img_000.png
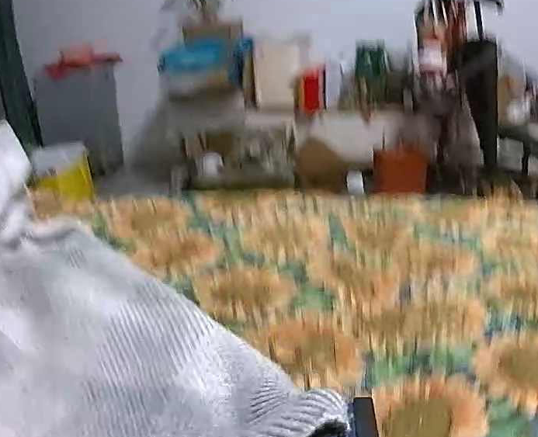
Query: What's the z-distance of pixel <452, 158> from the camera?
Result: Approx. 1.91 m.
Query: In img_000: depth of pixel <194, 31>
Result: Approx. 2.29 m.
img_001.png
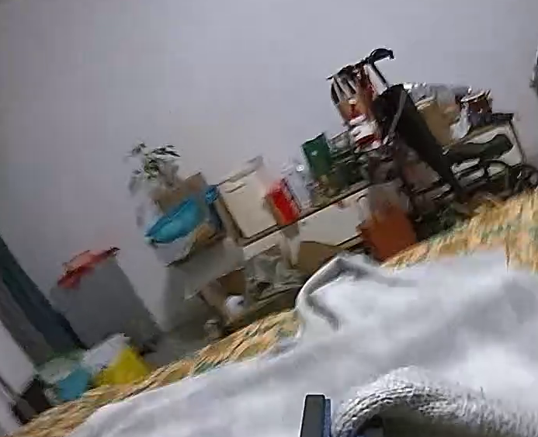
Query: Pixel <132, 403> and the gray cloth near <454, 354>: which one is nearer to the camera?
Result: The gray cloth near <454, 354>.
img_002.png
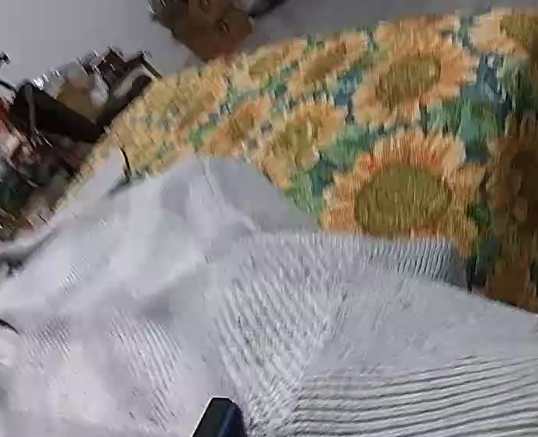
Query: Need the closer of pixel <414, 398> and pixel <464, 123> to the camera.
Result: Pixel <414, 398>.
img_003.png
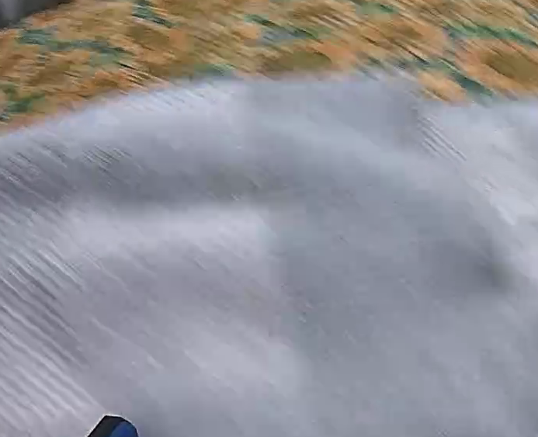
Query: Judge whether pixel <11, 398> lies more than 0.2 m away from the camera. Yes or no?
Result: No.
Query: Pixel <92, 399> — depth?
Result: Approx. 0.11 m.
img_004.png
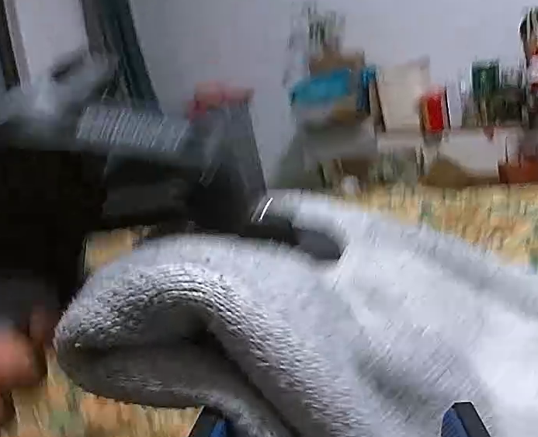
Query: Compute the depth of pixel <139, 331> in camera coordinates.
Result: Approx. 0.11 m.
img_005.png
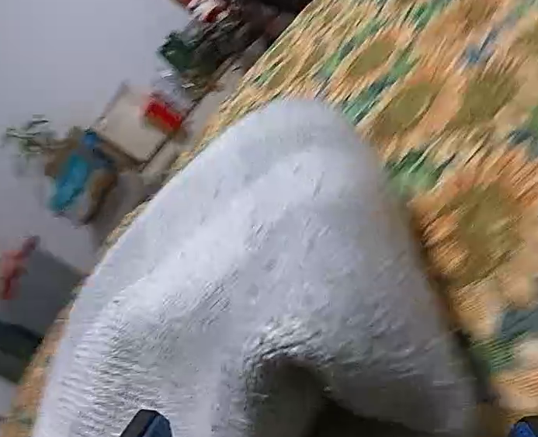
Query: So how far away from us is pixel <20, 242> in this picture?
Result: Approx. 2.65 m.
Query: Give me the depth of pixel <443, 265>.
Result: Approx. 0.16 m.
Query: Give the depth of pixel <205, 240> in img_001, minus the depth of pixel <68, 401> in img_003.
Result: 2.35 m.
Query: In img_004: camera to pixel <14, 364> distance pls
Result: Approx. 0.13 m.
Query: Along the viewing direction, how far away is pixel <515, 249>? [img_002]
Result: Approx. 0.21 m.
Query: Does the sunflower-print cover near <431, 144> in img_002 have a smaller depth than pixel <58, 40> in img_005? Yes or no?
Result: Yes.
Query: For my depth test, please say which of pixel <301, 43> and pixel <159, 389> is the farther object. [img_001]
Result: Pixel <301, 43>.
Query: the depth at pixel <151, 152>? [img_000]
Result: Approx. 2.72 m.
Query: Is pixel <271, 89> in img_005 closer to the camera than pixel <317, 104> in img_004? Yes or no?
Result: Yes.
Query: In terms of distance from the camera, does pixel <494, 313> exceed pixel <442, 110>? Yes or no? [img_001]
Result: No.
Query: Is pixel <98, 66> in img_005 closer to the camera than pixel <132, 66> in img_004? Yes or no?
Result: Yes.
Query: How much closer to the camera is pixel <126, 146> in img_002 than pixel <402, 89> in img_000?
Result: 1.51 m.
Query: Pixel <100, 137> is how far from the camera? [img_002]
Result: Approx. 2.07 m.
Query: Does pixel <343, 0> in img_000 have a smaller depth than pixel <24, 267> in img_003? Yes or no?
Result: No.
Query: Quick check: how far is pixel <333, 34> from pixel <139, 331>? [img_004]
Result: Approx. 2.59 m.
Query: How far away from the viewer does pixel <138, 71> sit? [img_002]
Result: Approx. 2.27 m.
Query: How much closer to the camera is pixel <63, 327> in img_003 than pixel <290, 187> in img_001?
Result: 2.50 m.
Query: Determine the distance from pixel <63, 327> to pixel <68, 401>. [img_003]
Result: Approx. 0.02 m.
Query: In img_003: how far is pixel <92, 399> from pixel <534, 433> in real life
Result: Approx. 0.11 m.
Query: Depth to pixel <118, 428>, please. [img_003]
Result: Approx. 0.10 m.
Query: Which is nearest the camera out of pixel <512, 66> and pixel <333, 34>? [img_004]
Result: Pixel <512, 66>.
